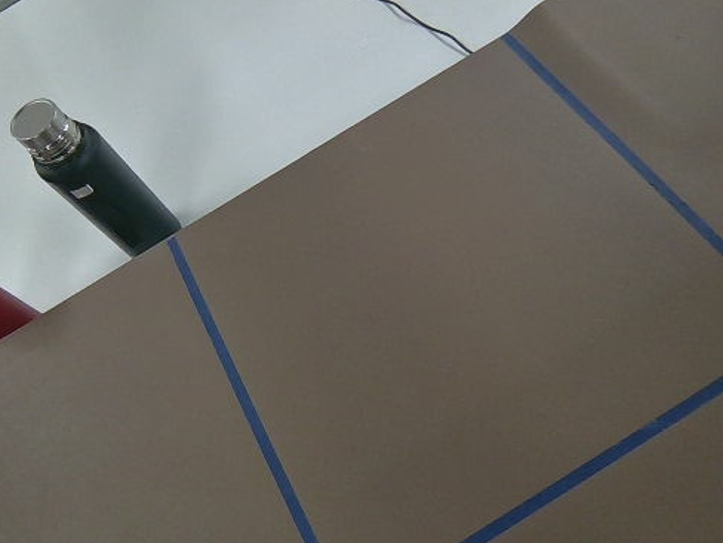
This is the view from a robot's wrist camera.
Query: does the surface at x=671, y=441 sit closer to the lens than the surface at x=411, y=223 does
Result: yes
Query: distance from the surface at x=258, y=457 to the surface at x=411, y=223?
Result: Approximately 24.9 cm.
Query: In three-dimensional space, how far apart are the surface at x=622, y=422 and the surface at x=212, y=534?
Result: It comes to 33.3 cm.
